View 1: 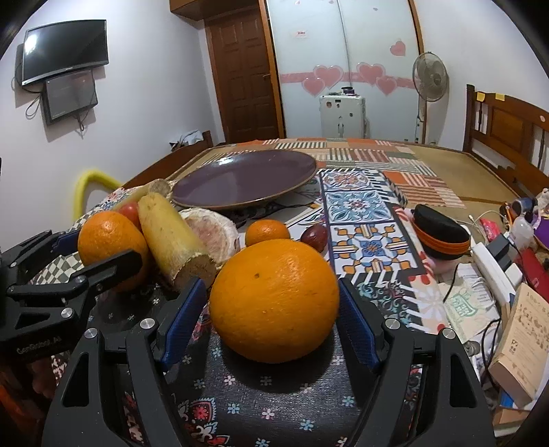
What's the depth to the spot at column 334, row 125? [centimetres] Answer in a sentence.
The z-distance from the camera to the spot at column 334, row 125 is 154.1 cm.
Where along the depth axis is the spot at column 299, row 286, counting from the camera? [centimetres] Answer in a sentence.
The depth at the spot at column 299, row 286 is 8.0 cm.
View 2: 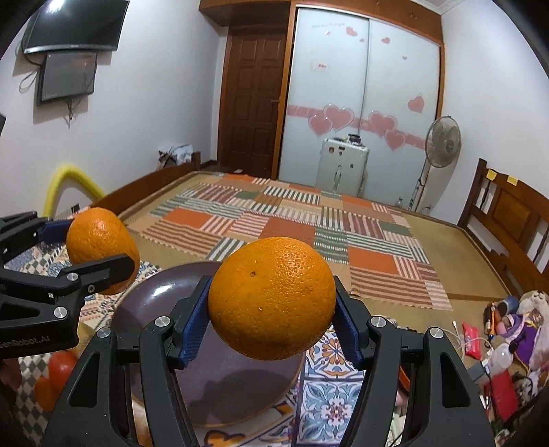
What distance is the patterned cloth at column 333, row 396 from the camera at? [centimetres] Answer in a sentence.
Along the camera's viewing axis, the patterned cloth at column 333, row 396 is 14.3 cm out.
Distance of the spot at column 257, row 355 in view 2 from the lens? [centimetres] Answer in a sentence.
The spot at column 257, row 355 in view 2 has a depth from the camera of 7.7 cm.
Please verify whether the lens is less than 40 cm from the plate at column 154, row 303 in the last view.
Yes
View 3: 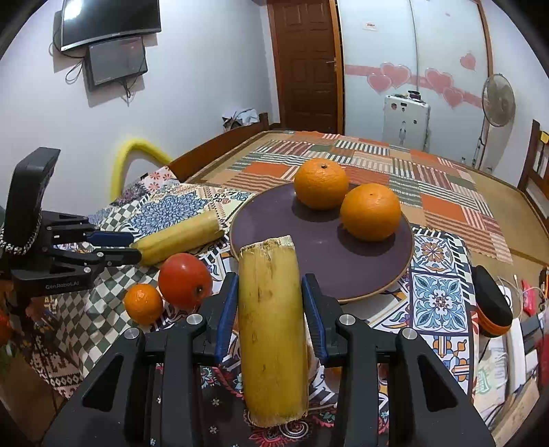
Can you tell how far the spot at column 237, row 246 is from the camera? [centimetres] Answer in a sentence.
The range from the camera to the spot at column 237, row 246 is 20.0 cm.
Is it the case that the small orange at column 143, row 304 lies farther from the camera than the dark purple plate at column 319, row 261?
No
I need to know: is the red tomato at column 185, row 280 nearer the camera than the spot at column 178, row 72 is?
Yes
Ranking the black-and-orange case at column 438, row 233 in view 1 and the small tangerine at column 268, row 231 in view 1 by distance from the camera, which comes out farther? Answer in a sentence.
Of the pair the black-and-orange case at column 438, row 233 in view 1 and the small tangerine at column 268, row 231 in view 1, the one farther out is the black-and-orange case.
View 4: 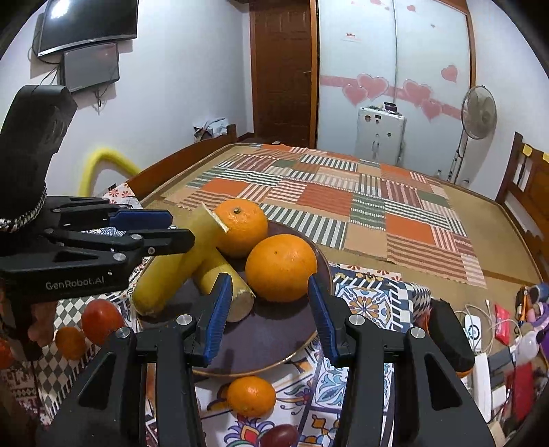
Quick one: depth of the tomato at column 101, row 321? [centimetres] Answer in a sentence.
From where the picture was taken, the tomato at column 101, row 321 is about 13.0 cm away.
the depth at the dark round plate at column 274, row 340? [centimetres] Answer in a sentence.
The estimated depth of the dark round plate at column 274, row 340 from the camera is 15.3 cm.
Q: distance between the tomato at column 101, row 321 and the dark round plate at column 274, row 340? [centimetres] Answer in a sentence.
The dark round plate at column 274, row 340 lies at a distance from the tomato at column 101, row 321 of about 15.4 cm.
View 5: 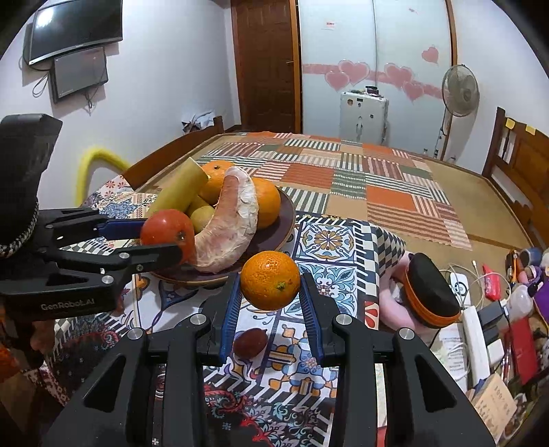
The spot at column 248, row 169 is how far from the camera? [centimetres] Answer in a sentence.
The distance from the camera to the spot at column 248, row 169 comes out to 83.7 cm.
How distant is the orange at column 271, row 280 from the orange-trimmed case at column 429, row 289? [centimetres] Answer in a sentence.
The vector from the orange-trimmed case at column 429, row 289 to the orange at column 271, row 280 has a length of 29.6 cm.
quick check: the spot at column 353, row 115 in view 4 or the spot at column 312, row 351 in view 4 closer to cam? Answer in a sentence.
Between the spot at column 353, row 115 in view 4 and the spot at column 312, row 351 in view 4, the lens is nearest to the spot at column 312, row 351 in view 4.
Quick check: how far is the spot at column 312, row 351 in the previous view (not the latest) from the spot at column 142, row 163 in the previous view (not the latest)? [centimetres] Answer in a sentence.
The real-world distance between the spot at column 312, row 351 in the previous view (not the latest) and the spot at column 142, row 163 in the previous view (not the latest) is approximately 162.5 cm.
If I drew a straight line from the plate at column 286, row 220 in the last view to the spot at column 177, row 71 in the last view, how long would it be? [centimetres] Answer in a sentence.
Taking depth into account, the plate at column 286, row 220 in the last view and the spot at column 177, row 71 in the last view are 206.8 cm apart.
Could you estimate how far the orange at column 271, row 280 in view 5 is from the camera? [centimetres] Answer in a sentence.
The orange at column 271, row 280 in view 5 has a depth from the camera of 10.7 cm.
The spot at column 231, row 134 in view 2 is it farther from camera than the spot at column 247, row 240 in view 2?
Yes
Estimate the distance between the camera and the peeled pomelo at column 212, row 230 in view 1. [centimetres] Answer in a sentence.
Seen from the camera, the peeled pomelo at column 212, row 230 in view 1 lies at a depth of 16.9 cm.
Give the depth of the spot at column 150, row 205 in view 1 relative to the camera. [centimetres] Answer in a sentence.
Along the camera's viewing axis, the spot at column 150, row 205 in view 1 is 16.0 cm out.
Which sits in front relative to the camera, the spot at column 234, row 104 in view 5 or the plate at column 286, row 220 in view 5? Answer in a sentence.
Between the spot at column 234, row 104 in view 5 and the plate at column 286, row 220 in view 5, the one that comes first in depth is the plate at column 286, row 220 in view 5.
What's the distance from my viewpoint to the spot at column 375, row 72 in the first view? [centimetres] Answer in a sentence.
Relative to the camera, the spot at column 375, row 72 in the first view sits at a depth of 140.7 cm.
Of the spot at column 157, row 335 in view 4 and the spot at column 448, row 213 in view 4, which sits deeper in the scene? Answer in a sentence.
Between the spot at column 157, row 335 in view 4 and the spot at column 448, row 213 in view 4, the more distant from the lens is the spot at column 448, row 213 in view 4.
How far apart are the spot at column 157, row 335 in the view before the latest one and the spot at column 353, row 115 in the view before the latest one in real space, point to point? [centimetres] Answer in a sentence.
A straight line from the spot at column 157, row 335 in the view before the latest one to the spot at column 353, row 115 in the view before the latest one would be 204.6 cm long.
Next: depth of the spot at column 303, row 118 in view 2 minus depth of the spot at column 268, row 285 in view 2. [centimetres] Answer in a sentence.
Seen from the camera, the spot at column 303, row 118 in view 2 lies further off than the spot at column 268, row 285 in view 2 by about 168.2 cm.
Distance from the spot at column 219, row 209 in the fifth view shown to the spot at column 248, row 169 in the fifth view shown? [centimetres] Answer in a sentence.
The distance separating the spot at column 248, row 169 in the fifth view shown and the spot at column 219, row 209 in the fifth view shown is roughly 67.8 cm.
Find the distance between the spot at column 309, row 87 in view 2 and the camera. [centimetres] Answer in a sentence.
In camera coordinates, the spot at column 309, row 87 in view 2 has a depth of 160.5 cm.
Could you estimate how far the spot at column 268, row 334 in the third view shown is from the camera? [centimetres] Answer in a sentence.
In camera coordinates, the spot at column 268, row 334 in the third view shown has a depth of 9.1 cm.
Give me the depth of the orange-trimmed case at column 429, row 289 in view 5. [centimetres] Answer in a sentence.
The distance between the lens and the orange-trimmed case at column 429, row 289 in view 5 is 25.1 cm.
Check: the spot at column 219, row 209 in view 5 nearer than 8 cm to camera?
No
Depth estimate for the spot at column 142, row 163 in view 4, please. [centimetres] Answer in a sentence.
The depth at the spot at column 142, row 163 in view 4 is 132.7 cm.
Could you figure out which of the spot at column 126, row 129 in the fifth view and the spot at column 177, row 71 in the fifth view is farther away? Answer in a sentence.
From the camera's viewpoint, the farther of the spot at column 126, row 129 in the fifth view and the spot at column 177, row 71 in the fifth view is the spot at column 177, row 71 in the fifth view.
